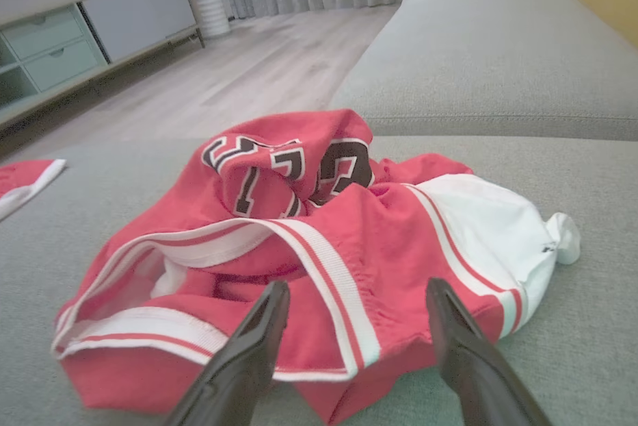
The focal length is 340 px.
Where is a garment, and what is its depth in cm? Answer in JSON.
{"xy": [338, 250], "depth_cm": 15.5}
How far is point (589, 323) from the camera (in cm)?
17.9
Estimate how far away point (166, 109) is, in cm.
169.9
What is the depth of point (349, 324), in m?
0.134
